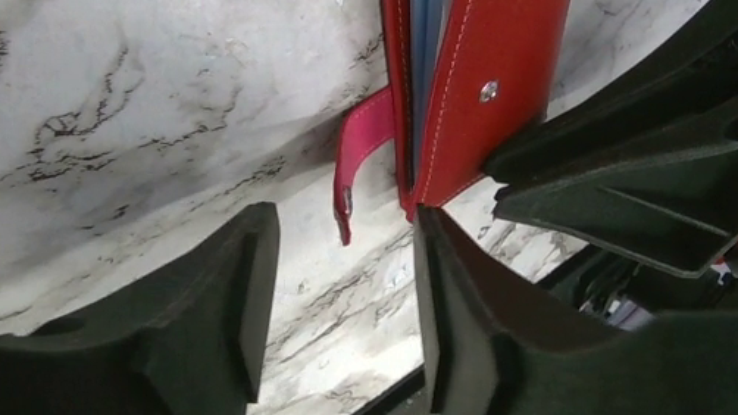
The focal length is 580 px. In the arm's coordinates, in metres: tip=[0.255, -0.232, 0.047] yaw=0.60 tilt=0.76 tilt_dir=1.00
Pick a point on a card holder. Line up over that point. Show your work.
Card holder: pixel (494, 61)
Where the gripper would land: (271, 160)
Offset right in the picture ≈ 0.067 m
Offset up in the picture ≈ 0.021 m
Picture right, in the arm's axes = (cos(yaw), sin(yaw)) = (cos(0.60), sin(0.60)) = (0.825, 0.565)
Picture up, in the arm's axes = (-sin(yaw), cos(yaw)) = (-0.565, 0.825)
Move = offset right × picture right + offset up × picture up = 0.067 × (0.825, 0.565) + 0.021 × (-0.565, 0.825) = (0.043, 0.055) m
New position = tip + move = (0.255, -0.232) + (0.043, 0.055) = (0.298, -0.177) m
Length of the move = √(0.043² + 0.055²) = 0.070 m
Already lined up (within 0.02 m)? 0.070 ≥ 0.02, so no
